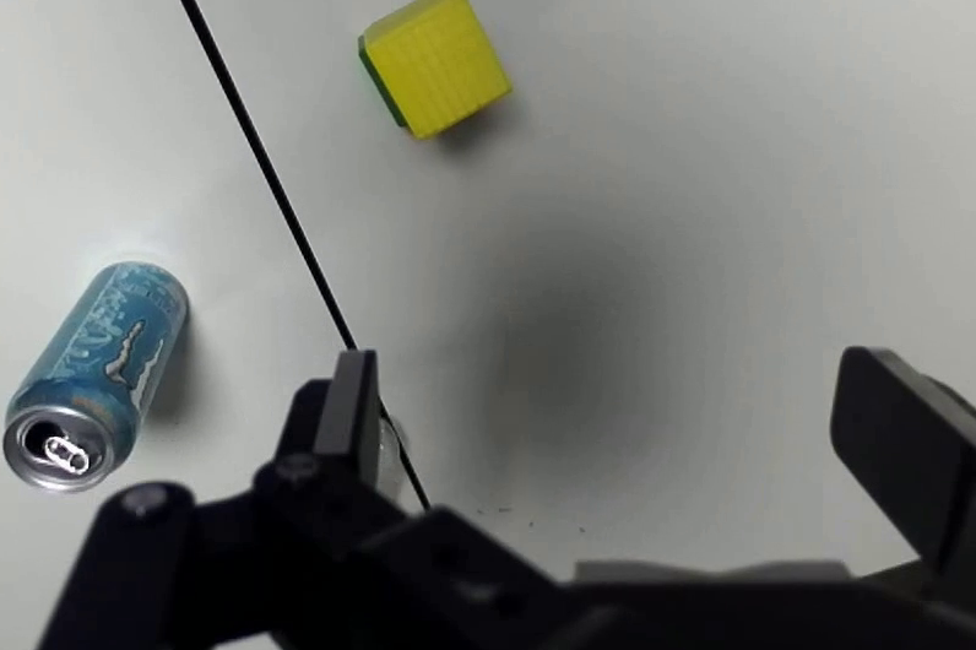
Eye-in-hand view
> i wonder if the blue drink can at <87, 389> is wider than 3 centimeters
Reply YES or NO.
YES
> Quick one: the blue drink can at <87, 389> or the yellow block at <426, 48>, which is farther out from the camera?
blue drink can
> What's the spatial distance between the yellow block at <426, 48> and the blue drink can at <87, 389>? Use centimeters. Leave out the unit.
24.0
